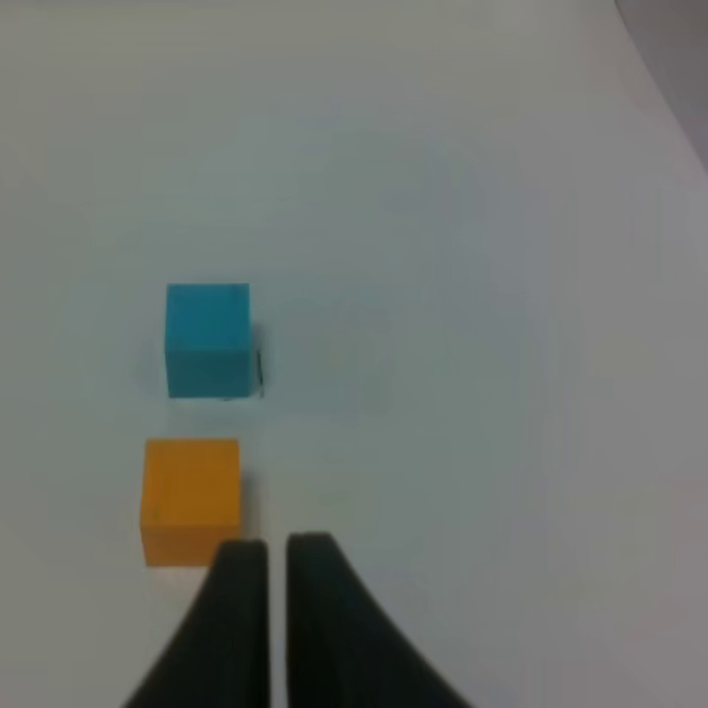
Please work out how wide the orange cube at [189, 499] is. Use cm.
Approximately 4.0 cm.
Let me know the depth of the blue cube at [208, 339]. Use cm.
Approximately 41.7 cm.
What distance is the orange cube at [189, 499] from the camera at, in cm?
Approximately 36.6 cm.
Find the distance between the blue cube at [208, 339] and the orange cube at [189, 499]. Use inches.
Approximately 3.3 in.
